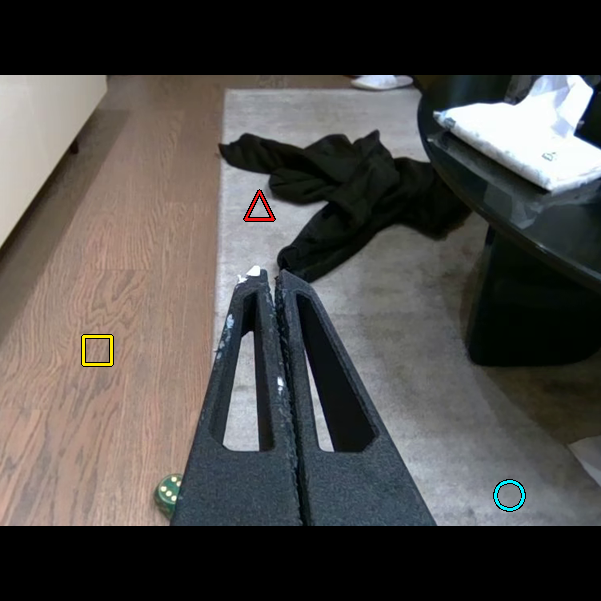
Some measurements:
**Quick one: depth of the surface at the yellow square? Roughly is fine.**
roughly 97 centimeters

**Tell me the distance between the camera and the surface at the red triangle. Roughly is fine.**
roughly 140 centimeters

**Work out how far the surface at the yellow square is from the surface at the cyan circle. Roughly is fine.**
roughly 75 centimeters

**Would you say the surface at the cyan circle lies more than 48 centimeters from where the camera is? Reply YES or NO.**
YES

